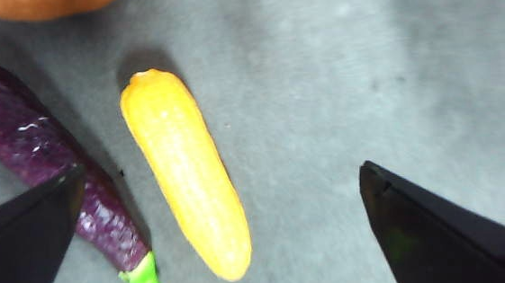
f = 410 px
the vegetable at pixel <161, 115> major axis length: 13.3 centimeters
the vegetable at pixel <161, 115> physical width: 3.7 centimeters
